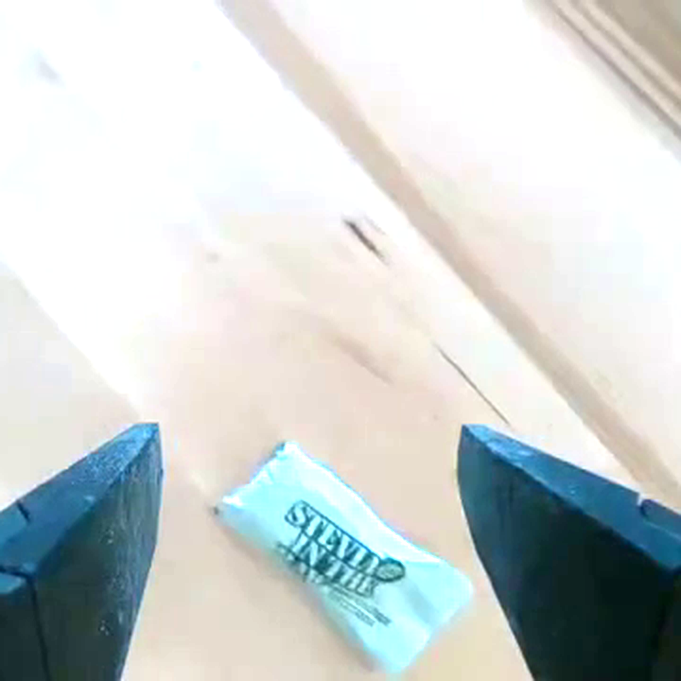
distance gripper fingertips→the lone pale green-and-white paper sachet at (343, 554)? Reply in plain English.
Straight-line range from the fingertips to the lone pale green-and-white paper sachet at (343, 554): 5.7 centimetres.
